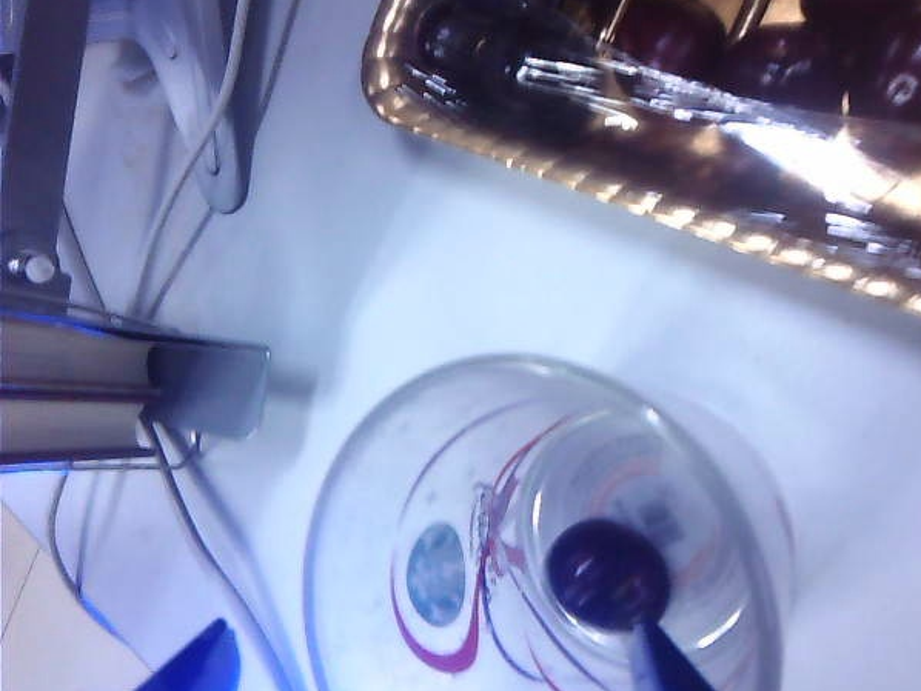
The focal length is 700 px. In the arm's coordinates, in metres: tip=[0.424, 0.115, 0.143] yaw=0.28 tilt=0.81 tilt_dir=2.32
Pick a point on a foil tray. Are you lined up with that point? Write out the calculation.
Foil tray: at (857, 260)
Spot straight below the gripper: (622, 551)
Offset right in the picture ≈ 0.056 m
Offset up in the picture ≈ 0.066 m
Picture right, in the arm's axes = (cos(yaw), sin(yaw)) = (cos(0.28), sin(0.28)) = (0.961, 0.276)
Picture up, in the arm's axes = (-sin(yaw), cos(yaw)) = (-0.276, 0.961)
Move = offset right × picture right + offset up × picture up = 0.056 × (0.961, 0.276) + 0.066 × (-0.276, 0.961) = (0.036, 0.079) m
Goal = tip + move = (0.424, 0.115) + (0.036, 0.079) = (0.460, 0.194) m
Length of the move = √(0.036² + 0.079²) = 0.087 m
Lined up (within 0.02 m)? 0.087 ≥ 0.02, so no
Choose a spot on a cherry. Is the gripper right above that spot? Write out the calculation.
Cherry: at (786, 63)
Spot straight below the gripper: (622, 551)
Offset right in the picture ≈ 0.043 m
Offset up in the picture ≈ 0.111 m
Picture right, in the arm's axes = (cos(yaw), sin(yaw)) = (cos(0.28), sin(0.28)) = (0.961, 0.276)
Picture up, in the arm's axes = (-sin(yaw), cos(yaw)) = (-0.276, 0.961)
Move = offset right × picture right + offset up × picture up = 0.043 × (0.961, 0.276) + 0.111 × (-0.276, 0.961) = (0.011, 0.119) m
Goal = tip + move = (0.424, 0.115) + (0.011, 0.119) = (0.435, 0.234) m
Length of the move = √(0.011² + 0.119²) = 0.120 m
Lined up (within 0.02 m)? 0.120 ≥ 0.02, so no
